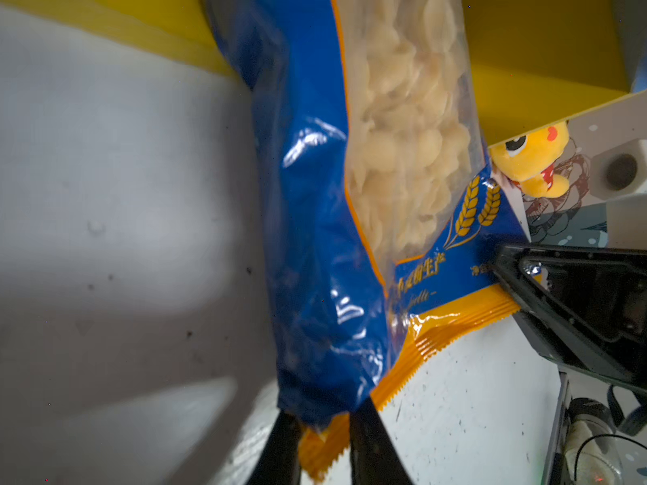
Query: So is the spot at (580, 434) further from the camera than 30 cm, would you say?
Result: Yes.
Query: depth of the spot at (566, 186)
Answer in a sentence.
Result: From the viewpoint of this photo, the spot at (566, 186) is 42.6 cm away.
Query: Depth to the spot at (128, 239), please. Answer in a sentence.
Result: The distance from the camera to the spot at (128, 239) comes out to 7.8 cm.
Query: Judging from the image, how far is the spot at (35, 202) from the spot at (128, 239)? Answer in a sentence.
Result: The segment joining the spot at (35, 202) and the spot at (128, 239) has a length of 2.0 cm.
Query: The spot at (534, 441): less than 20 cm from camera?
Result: No.
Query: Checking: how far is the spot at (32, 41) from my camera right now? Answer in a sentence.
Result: The depth of the spot at (32, 41) is 6.8 cm.
